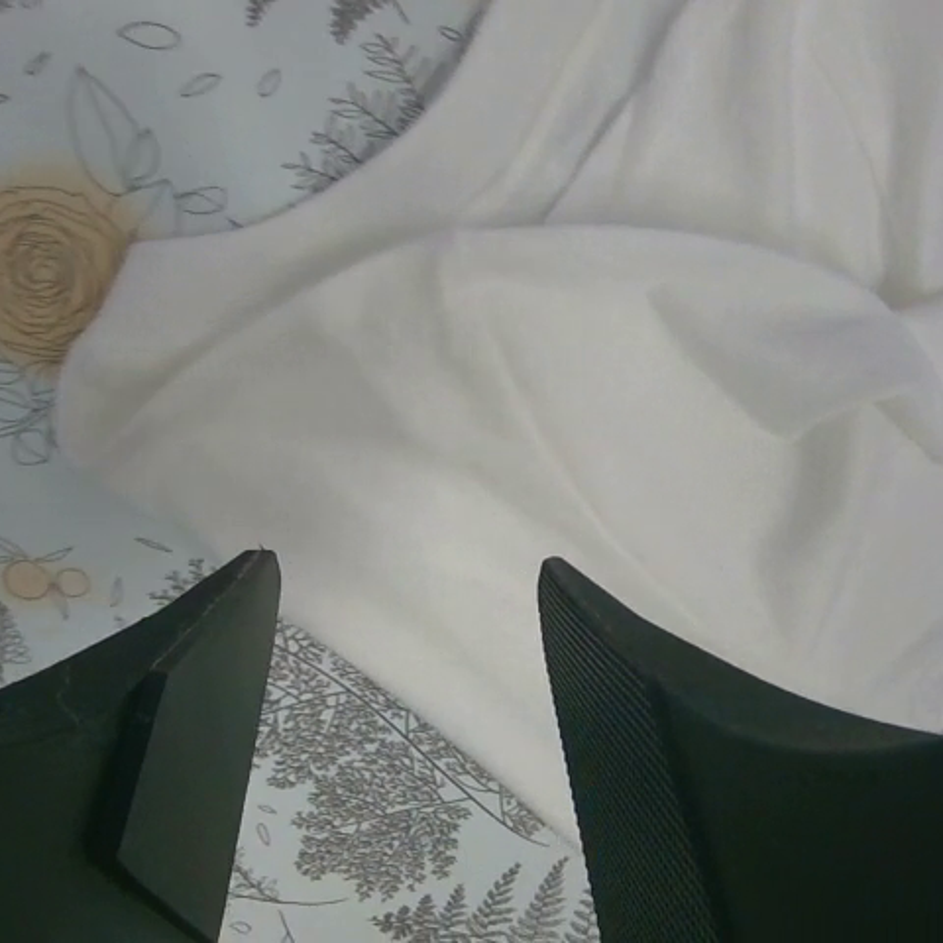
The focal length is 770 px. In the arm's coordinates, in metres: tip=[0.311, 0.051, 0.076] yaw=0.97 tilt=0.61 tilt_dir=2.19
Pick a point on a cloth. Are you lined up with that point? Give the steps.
Cloth: pixel (680, 315)
Spot straight below the gripper: (354, 483)
Gap right in the picture ≈ 0.089 m
Gap up in the picture ≈ 0.042 m
Picture right, in the arm's axes = (cos(yaw), sin(yaw)) = (cos(0.97), sin(0.97)) = (0.565, 0.825)
Picture up, in the arm's axes = (-sin(yaw), cos(yaw)) = (-0.825, 0.565)
Move = gap right × picture right + gap up × picture up = 0.089 × (0.565, 0.825) + 0.042 × (-0.825, 0.565) = (0.016, 0.097) m
Goal = tip + move = (0.311, 0.051) + (0.016, 0.097) = (0.327, 0.148) m
Distance to move = √(0.016² + 0.097²) = 0.098 m
Lined up (within 0.02 m)? 0.098 ≥ 0.02, so no
